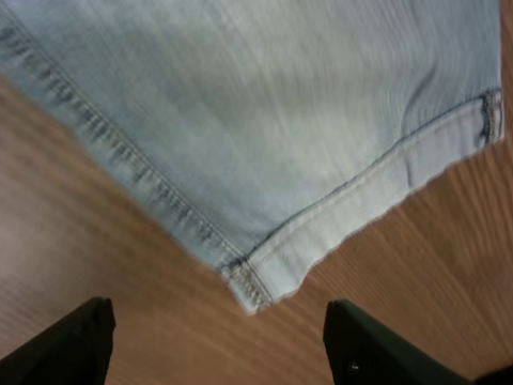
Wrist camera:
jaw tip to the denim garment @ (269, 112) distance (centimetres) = 12.0
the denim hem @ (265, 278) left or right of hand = right
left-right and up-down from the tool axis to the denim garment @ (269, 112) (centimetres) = right: 2.7 / up: 3.2
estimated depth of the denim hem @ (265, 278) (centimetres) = 21.6
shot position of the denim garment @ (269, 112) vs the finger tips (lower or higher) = higher
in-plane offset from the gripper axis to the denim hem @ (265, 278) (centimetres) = right: 2.9 / down: 6.8
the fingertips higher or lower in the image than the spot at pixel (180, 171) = lower
